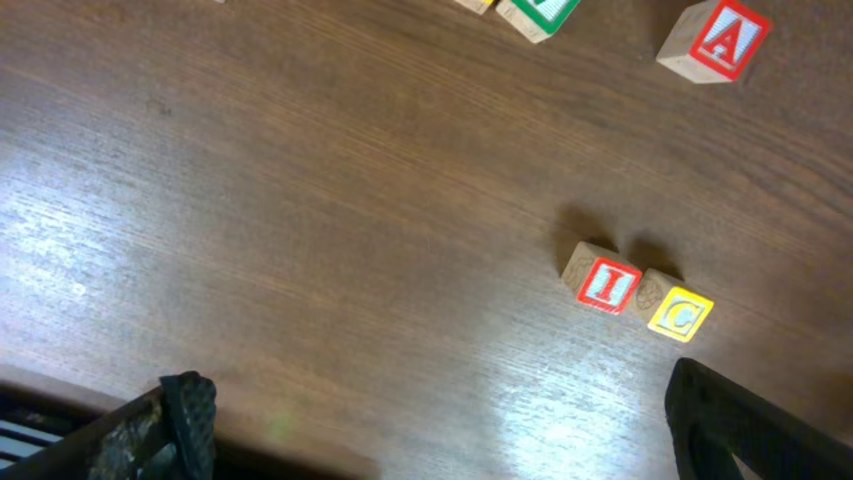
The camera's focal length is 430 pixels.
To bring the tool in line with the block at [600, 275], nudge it right.
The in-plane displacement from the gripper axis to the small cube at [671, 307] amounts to 5.7in to the right and 3.0in down.
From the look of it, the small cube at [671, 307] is 10.1in from the camera.
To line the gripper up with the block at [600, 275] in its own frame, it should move 3.9in to the right and 2.2in down.
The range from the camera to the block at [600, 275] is 9.8in.
